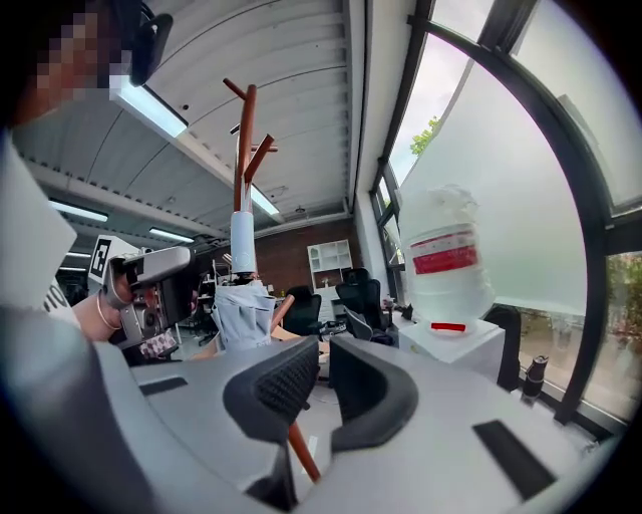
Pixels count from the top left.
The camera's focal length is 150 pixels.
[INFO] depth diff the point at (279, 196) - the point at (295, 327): 1.3 meters
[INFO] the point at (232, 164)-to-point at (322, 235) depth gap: 2.0 meters
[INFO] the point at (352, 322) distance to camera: 1.3 meters
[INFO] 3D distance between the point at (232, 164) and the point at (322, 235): 2.5 meters
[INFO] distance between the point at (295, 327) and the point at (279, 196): 2.5 meters
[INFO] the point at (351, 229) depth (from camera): 3.8 meters
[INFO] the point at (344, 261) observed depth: 3.6 meters
